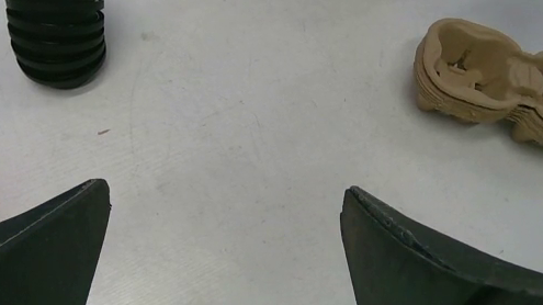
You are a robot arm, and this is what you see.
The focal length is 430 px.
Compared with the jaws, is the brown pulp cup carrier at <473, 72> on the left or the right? right
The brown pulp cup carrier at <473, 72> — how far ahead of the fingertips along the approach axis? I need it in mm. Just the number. 287
